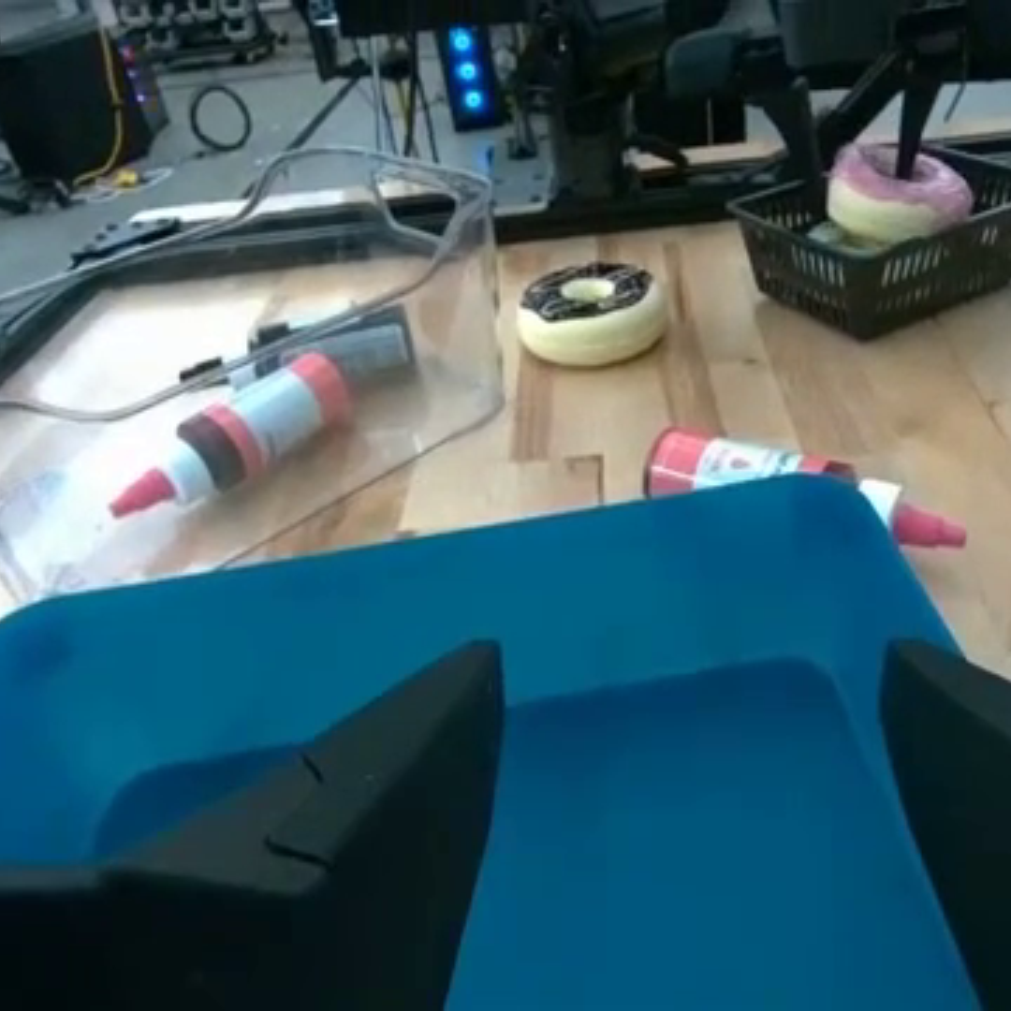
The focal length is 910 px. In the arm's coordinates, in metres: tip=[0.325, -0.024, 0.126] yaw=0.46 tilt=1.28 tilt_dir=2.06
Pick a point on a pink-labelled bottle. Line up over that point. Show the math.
Pink-labelled bottle: pixel (697, 461)
Spot straight below the gripper: below the image
Gap right in the image ≈ 0.010 m
Gap up in the image ≈ 0.215 m
Image right, in the arm's axes = (cos(yaw), sin(yaw)) = (cos(0.46), sin(0.46)) = (0.896, 0.444)
Image up, in the arm's axes = (-sin(yaw), cos(yaw)) = (-0.444, 0.896)
Move = gap right × image right + gap up × image up = 0.010 × (0.896, 0.444) + 0.215 × (-0.444, 0.896) = (-0.087, 0.197) m
Target = tip + move = (0.325, -0.024) + (-0.087, 0.197) = (0.238, 0.173) m
Length of the move = √((-0.087)² + 0.197²) = 0.215 m
Lined up before moving (within 0.02 m)? 0.215 ≥ 0.02, so no
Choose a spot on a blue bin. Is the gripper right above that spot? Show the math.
Blue bin: pixel (703, 883)
Spot straight below the gripper: below the image
Gap right in the image ≈ -0.001 m
Gap up in the image ≈ 0.061 m
Image right, in the arm's axes = (cos(yaw), sin(yaw)) = (cos(0.46), sin(0.46)) = (0.896, 0.444)
Image up, in the arm's axes = (-sin(yaw), cos(yaw)) = (-0.444, 0.896)
Move = gap right × image right + gap up × image up = -0.001 × (0.896, 0.444) + 0.061 × (-0.444, 0.896) = (-0.028, 0.054) m
Target = tip + move = (0.325, -0.024) + (-0.028, 0.054) = (0.297, 0.030) m
Length of the move = √((-0.028)² + 0.054²) = 0.061 m
Lined up (within 0.02 m)? 0.061 ≥ 0.02, so no
